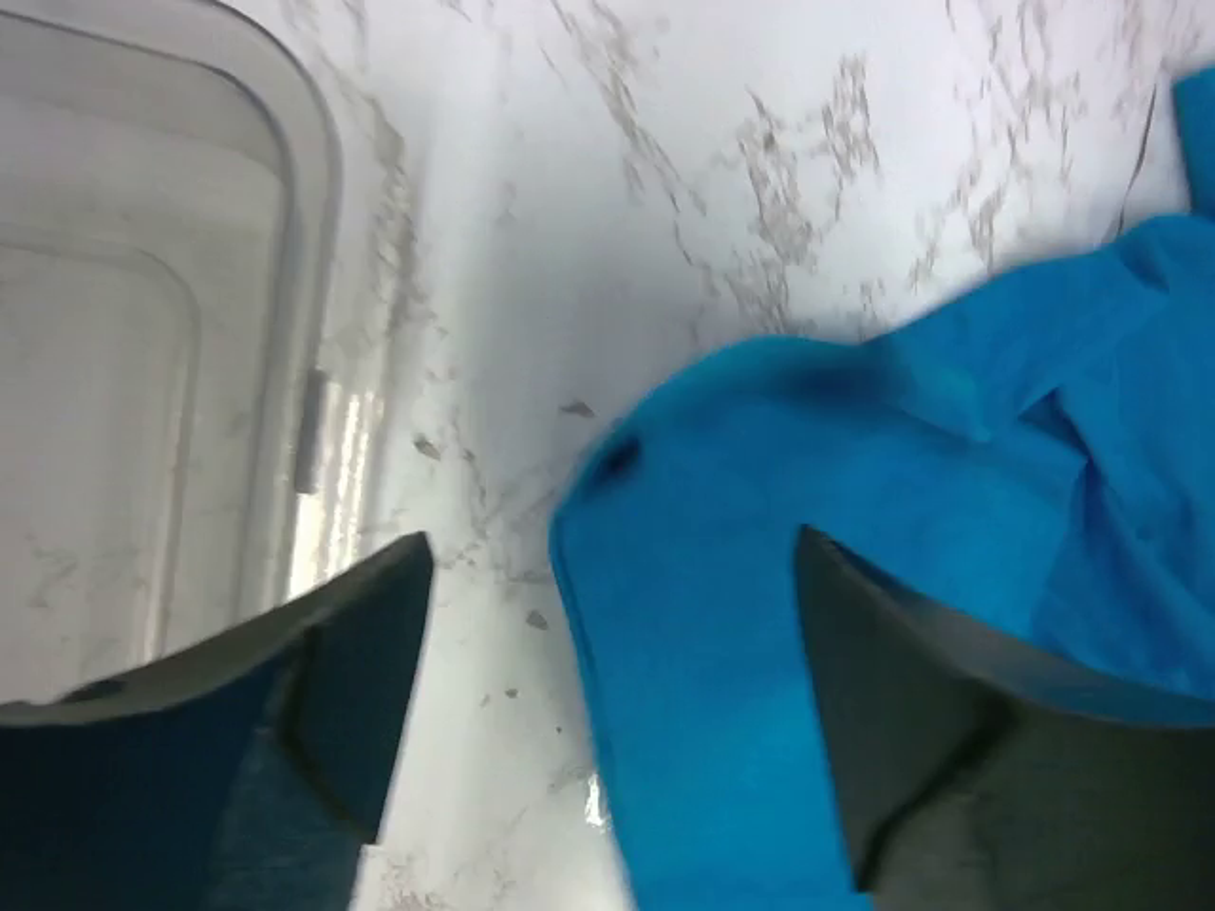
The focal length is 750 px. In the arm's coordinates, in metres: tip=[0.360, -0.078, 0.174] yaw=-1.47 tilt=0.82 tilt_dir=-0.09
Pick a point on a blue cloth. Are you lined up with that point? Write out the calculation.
Blue cloth: pixel (1010, 450)
Where the gripper would land if lowered vertically: (534, 475)
Offset right in the picture ~ 0.214 m
Offset up in the picture ~ 0.009 m
Picture right, in the arm's axes = (cos(yaw), sin(yaw)) = (cos(-1.47), sin(-1.47)) = (0.101, -0.995)
Picture up, in the arm's axes = (-sin(yaw), cos(yaw)) = (0.995, 0.101)
Move = offset right * picture right + offset up * picture up = 0.214 * (0.101, -0.995) + 0.009 * (0.995, 0.101) = (0.031, -0.212) m
Target = tip + move = (0.360, -0.078) + (0.031, -0.212) = (0.391, -0.290) m
Distance to move = sqrt(0.031**2 + (-0.212)**2) = 0.214 m
Lined up (within 0.02 m)? 0.214 >= 0.02, so no
